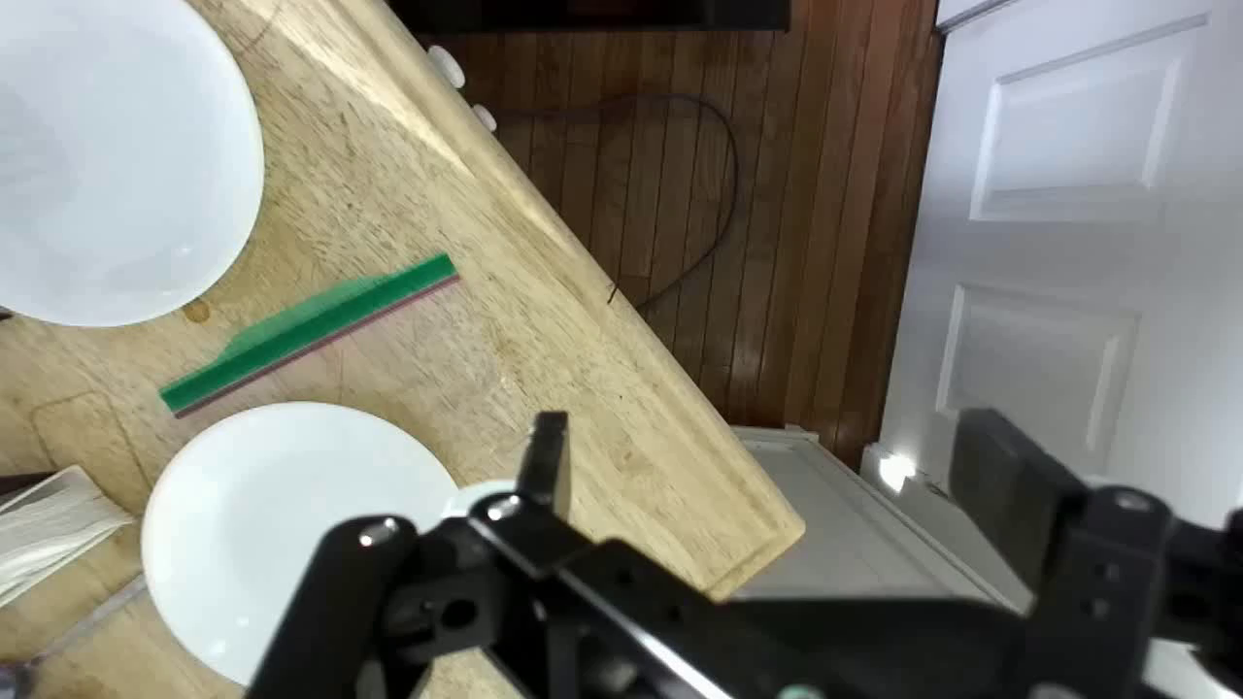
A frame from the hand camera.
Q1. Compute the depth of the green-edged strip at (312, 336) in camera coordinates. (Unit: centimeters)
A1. Roughly 38.4 centimeters.

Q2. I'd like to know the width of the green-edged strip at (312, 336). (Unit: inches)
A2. Roughly 1.0 inches.

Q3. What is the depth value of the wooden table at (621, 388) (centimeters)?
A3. Roughly 40.6 centimeters.

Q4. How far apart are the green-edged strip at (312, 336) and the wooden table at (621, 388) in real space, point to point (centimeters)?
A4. Roughly 17.1 centimeters.

